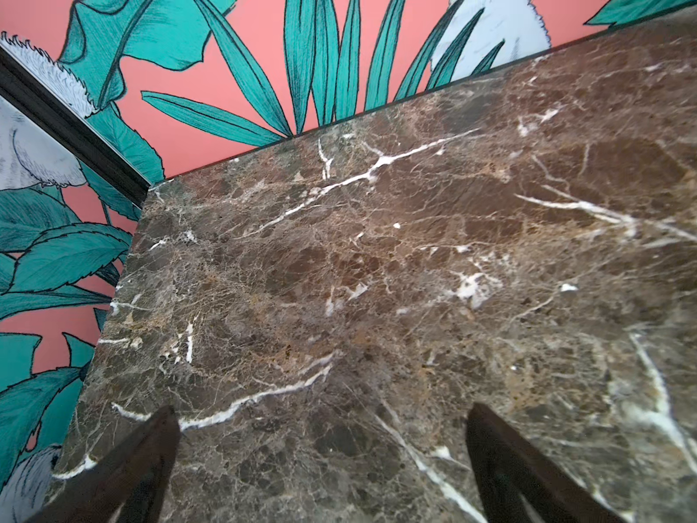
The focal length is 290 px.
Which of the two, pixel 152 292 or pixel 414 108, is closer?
pixel 152 292

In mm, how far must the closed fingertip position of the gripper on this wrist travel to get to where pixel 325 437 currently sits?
147

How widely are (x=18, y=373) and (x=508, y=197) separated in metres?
0.520

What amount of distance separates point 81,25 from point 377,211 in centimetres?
38.0

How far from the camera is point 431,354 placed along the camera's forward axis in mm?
232

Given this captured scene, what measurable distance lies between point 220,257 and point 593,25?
51.0 centimetres

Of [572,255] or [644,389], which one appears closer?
[644,389]

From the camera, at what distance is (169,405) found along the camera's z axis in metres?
0.260

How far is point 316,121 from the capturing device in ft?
1.379

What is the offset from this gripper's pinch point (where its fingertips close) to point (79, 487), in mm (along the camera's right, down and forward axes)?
(-47, -3, -37)

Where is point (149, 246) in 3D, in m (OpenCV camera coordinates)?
(-0.269, -0.020, 0.368)

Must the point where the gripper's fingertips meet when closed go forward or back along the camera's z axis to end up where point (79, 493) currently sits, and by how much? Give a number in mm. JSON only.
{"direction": "back", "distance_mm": 38}

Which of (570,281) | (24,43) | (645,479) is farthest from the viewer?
(24,43)

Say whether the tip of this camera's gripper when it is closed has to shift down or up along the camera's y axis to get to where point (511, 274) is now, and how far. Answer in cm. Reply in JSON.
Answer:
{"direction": "up", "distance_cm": 3.9}

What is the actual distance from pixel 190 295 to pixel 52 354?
18.4cm

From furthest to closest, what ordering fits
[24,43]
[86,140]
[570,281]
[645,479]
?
[86,140] → [24,43] → [570,281] → [645,479]

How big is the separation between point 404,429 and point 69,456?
31.3cm

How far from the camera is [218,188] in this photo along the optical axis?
1.268ft

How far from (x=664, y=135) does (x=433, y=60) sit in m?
0.235

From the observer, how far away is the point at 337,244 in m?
0.298

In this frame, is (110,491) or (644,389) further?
(644,389)

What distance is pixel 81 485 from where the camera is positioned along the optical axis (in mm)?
59

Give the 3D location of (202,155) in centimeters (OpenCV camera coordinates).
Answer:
(-23.4, -15.7, 44.0)

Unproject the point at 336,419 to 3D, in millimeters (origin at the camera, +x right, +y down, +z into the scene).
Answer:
(-11, 112, 226)

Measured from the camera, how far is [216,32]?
0.314 metres

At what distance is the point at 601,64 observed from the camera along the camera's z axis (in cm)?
32.1

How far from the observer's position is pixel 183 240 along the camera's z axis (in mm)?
356
